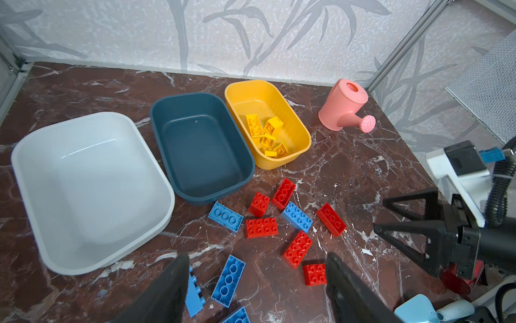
<question>Distance of the blue brick at pixel (223, 294) from the lens? A rough figure will do.</question>
<answer>About 291 millimeters from the camera.</answer>
<question>how far left right up down to get on the blue brick at pixel (223, 294)
A rough figure will do.</question>
<answer>Needs 52 millimeters to the left and 222 millimeters down to point at the blue brick at pixel (223, 294).</answer>
<question>Going 100 millimeters along the direction the fingers point: short of the white tub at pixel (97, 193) still? Return a boolean.</question>
<answer>True</answer>
<question>Whether the white tub is to the gripper's right. Return a boolean.</question>
<answer>False</answer>
